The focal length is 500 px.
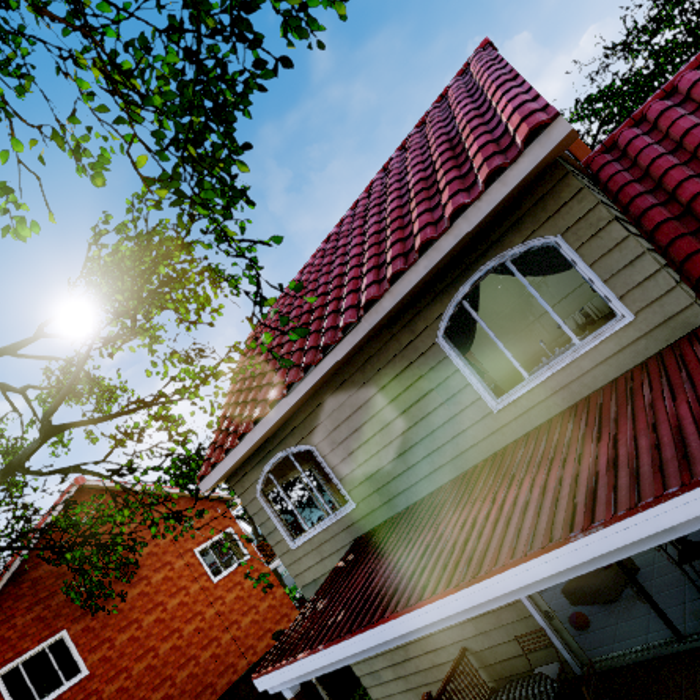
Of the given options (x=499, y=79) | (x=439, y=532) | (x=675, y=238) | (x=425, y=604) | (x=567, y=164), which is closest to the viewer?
(x=425, y=604)

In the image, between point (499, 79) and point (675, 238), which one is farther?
point (499, 79)

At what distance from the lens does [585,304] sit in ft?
30.6

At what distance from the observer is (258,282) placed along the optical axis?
6737 mm

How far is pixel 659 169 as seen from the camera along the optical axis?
842cm

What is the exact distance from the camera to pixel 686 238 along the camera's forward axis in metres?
7.44

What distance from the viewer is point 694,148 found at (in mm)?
8124

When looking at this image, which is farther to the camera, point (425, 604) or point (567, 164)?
point (567, 164)

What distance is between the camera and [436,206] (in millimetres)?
7491

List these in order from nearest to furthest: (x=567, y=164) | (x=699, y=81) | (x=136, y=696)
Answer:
1. (x=567, y=164)
2. (x=699, y=81)
3. (x=136, y=696)

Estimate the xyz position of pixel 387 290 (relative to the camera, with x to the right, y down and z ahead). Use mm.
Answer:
(485, -784, 7242)

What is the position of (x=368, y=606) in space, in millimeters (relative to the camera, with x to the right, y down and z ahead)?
(202, 2859, 5346)

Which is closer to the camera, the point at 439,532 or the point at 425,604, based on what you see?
the point at 425,604

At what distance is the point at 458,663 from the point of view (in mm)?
7661

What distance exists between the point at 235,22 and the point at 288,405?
566cm

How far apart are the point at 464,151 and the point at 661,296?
3311 mm

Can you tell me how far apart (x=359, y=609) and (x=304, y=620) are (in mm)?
1597

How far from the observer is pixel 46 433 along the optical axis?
9540 millimetres

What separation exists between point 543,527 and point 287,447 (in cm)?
574

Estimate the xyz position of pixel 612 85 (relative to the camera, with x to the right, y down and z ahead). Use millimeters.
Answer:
(6568, -6591, 14556)

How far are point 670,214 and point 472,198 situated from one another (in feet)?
10.9

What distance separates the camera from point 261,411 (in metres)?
8.85

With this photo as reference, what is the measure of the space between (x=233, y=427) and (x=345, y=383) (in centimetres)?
279
